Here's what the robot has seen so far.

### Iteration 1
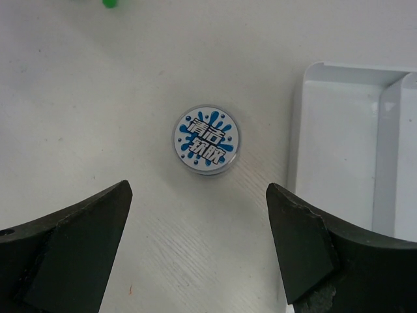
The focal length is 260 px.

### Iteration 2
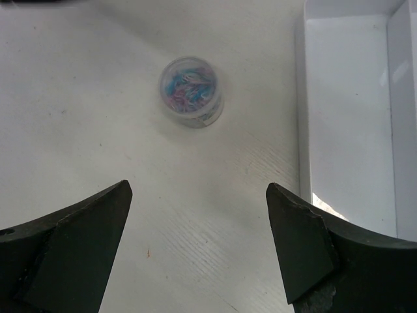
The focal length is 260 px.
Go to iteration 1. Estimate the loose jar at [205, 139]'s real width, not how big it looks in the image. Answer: roughly 62 mm
